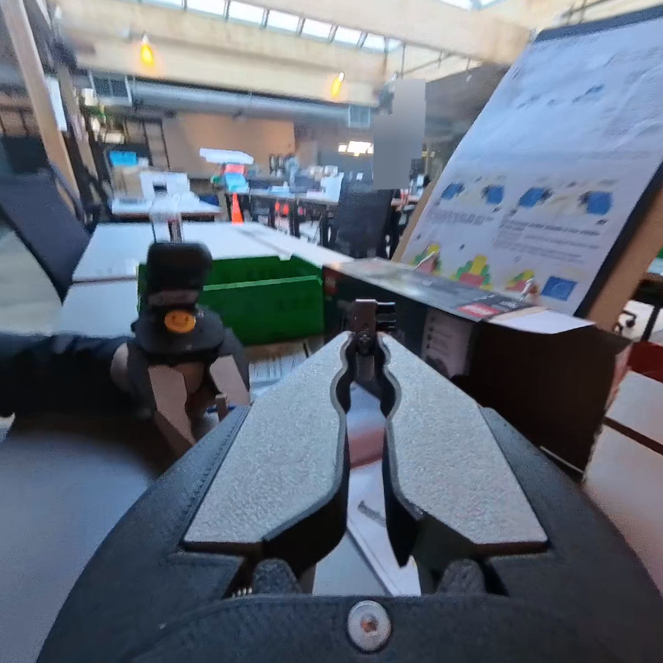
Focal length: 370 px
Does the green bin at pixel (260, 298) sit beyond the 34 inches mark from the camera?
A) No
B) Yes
A

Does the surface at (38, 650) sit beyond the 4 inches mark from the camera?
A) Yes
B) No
A

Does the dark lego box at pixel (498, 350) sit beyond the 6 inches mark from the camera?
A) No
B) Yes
B

